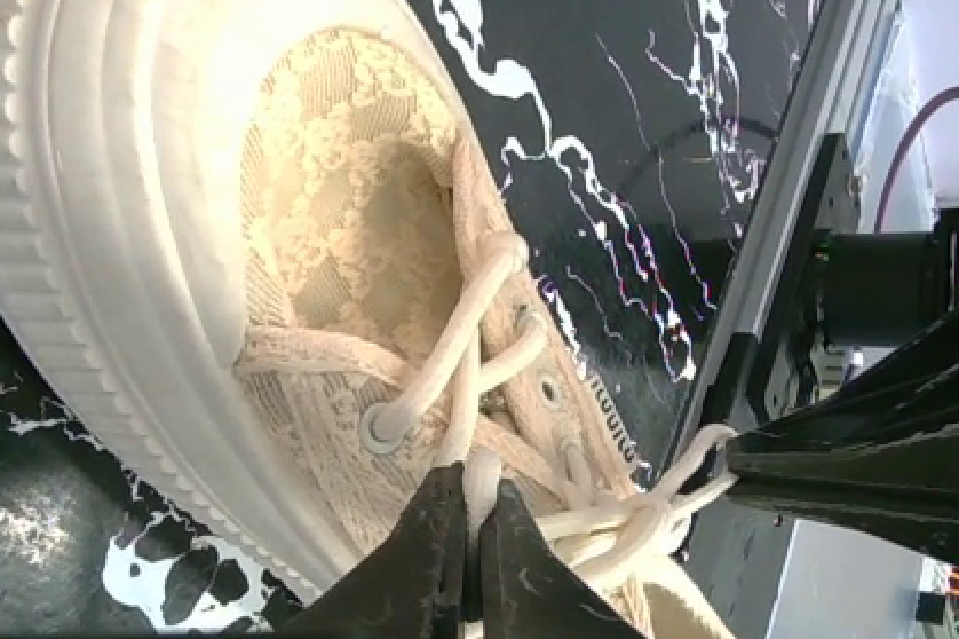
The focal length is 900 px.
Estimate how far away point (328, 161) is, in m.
0.16
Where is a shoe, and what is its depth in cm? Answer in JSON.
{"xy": [225, 200], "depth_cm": 12.7}
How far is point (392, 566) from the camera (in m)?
0.10
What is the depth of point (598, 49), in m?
0.32
